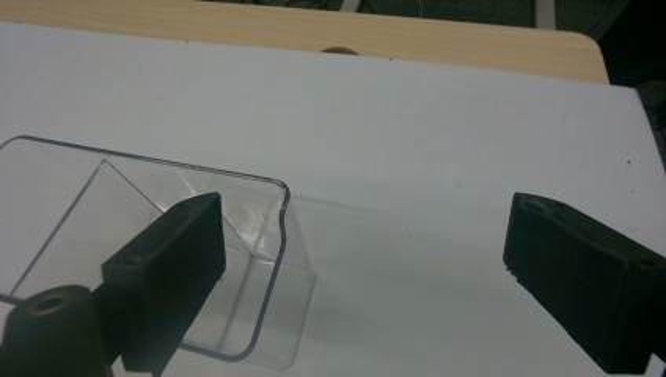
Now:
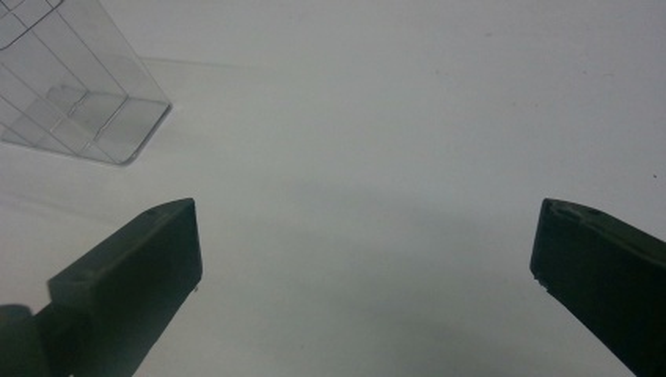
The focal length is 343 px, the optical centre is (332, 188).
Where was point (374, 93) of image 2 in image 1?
[347, 255]
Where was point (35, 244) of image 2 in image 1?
out of view
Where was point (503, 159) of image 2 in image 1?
[483, 352]
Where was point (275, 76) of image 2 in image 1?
[236, 224]
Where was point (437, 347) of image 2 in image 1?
out of view
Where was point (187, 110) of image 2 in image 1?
hidden
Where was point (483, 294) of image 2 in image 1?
out of view
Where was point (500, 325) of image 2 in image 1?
out of view
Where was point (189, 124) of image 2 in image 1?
hidden
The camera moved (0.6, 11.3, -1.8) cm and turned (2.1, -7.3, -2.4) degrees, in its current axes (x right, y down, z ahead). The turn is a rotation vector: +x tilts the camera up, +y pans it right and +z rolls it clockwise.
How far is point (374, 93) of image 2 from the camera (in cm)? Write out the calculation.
Match in image 1: (347, 255)
Lens distortion: small
With the camera's turn undone = (347, 255) rotated by (-2.1, 7.3, 2.4) degrees = (388, 271)
Shift in y = 271 - 93 = 178 px
Pixels from centre = 271 - 188 = 83 px
Depth = (focal length * move down - pixels from centre * move ahead) / shift = (343 * 11.3 - 83 * (-1.8)) / 178 = (3875.9 - (-149.4)) / 178 = 4025.3 / 178 = 22.6 cm
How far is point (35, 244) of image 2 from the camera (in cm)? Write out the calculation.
Match in image 1: out of view, so can't triangulate
Depth by eye ~ 20.4 cm
